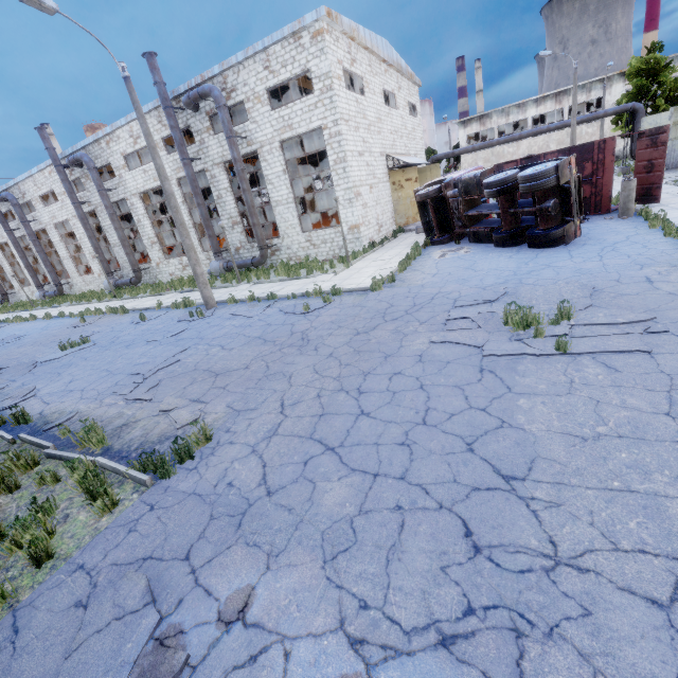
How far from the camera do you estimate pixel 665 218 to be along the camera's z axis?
1125 cm

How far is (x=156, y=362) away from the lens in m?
9.62

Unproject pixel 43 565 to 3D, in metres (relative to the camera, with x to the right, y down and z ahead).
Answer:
(-3.41, 2.61, 3.91)

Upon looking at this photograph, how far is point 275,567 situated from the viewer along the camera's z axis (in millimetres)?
3285

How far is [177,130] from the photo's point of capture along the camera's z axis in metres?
20.6

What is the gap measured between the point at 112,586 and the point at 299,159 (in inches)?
1623

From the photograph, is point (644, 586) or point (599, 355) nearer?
point (644, 586)

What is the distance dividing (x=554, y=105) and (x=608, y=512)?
5752 centimetres

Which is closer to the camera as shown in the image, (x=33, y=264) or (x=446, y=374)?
(x=446, y=374)

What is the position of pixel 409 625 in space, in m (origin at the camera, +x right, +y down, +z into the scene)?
(0.54, 2.21, 2.62)

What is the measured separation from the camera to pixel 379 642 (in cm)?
256

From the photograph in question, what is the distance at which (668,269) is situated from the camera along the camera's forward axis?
7.96m

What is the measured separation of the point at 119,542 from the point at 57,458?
3.07m

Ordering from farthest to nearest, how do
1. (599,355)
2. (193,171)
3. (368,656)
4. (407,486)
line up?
(193,171) > (599,355) > (407,486) > (368,656)

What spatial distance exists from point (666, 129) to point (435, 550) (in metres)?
19.2

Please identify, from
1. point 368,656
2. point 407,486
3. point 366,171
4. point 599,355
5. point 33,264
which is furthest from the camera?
point 33,264

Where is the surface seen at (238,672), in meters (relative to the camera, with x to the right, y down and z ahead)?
(-0.76, 2.53, 2.58)

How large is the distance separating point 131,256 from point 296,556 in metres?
30.6

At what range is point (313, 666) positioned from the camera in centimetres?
251

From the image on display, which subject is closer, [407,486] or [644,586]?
[644,586]

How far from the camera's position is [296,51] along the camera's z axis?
17.0 m

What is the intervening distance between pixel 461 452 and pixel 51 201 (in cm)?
5848

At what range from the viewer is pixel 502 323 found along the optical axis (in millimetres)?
7168
